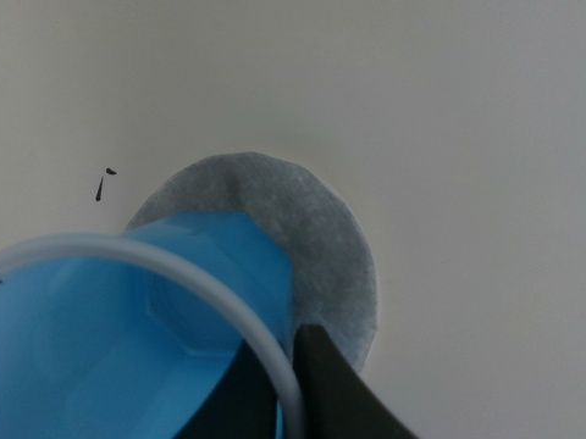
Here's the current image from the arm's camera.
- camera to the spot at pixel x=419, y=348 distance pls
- Approximately 0.170 meters.
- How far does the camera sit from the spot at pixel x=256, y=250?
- Roughly 0.180 meters from the viewpoint.
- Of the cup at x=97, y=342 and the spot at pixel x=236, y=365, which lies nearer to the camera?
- The closer one is the spot at pixel x=236, y=365.
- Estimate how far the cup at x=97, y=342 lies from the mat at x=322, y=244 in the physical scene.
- Around 0.074 meters.
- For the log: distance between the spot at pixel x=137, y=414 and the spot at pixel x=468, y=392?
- I'd say 0.096 meters.
